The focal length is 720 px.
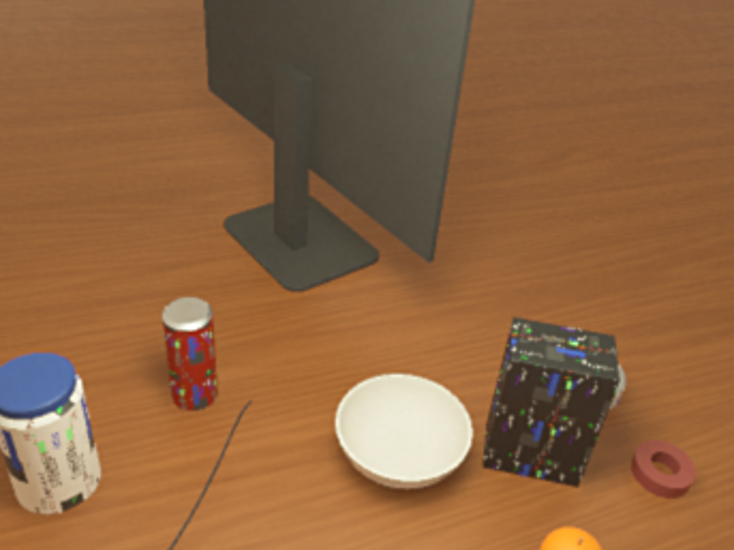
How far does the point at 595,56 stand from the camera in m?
1.926

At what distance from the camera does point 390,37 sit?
2.608 feet

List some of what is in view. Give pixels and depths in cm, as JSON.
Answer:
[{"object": "can", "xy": [191, 354], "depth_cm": 78.9}, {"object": "box", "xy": [551, 401], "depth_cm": 73.4}, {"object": "jar", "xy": [43, 431], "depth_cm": 65.7}]

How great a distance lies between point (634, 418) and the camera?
0.890 metres

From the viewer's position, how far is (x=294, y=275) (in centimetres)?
105.1

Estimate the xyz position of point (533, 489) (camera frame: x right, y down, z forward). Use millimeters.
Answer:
(183, 234, 796)

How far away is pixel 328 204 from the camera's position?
1.230 m

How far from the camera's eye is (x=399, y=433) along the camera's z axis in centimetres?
83.9

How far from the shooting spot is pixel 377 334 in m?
0.977

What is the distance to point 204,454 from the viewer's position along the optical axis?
0.801 meters

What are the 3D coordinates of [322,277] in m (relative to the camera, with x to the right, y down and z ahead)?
(-0.065, 0.003, 1.052)
